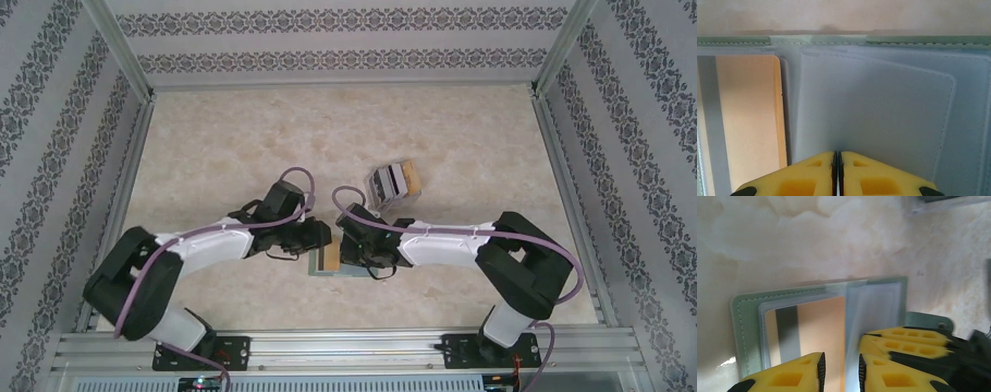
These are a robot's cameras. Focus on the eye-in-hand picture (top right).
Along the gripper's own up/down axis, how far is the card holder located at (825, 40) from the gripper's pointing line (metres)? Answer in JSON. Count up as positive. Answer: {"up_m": 0.044}
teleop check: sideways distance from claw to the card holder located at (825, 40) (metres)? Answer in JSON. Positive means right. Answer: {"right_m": -0.005}
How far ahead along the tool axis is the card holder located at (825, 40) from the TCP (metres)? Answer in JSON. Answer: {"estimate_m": 0.023}
